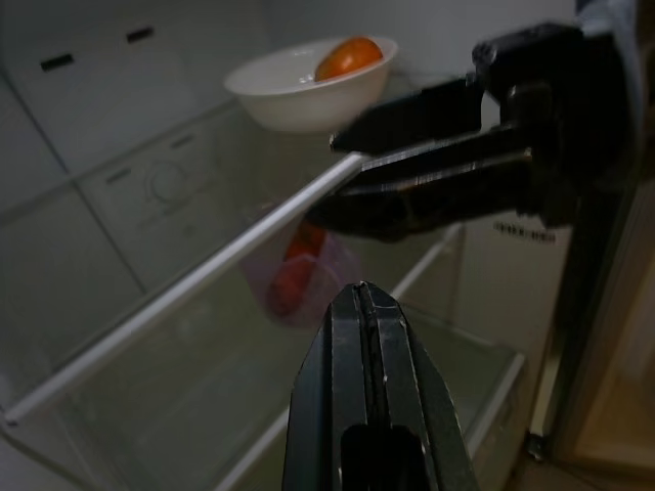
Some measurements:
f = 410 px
Query: What's the range from the camera to pixel (422,384) in centimeters?
Result: around 7.3 centimetres
Query: For my depth test, please say which of pixel (69,225) and the orange fruit at (348,55) is the farther object.
Result: pixel (69,225)
Query: Give me the depth of pixel (596,383). (in centimeters)
Result: around 57.0 centimetres
Query: What's the 3D distance pixel (376,337) to the orange fruit at (348,55) in centimeters?
Result: around 35.5 centimetres
Query: How far is pixel (69,225) from pixel (572,466) in centimeters?
Result: around 91.5 centimetres
Query: Identify the one closer to the camera: pixel (572,466) or pixel (48,186).
Result: pixel (48,186)
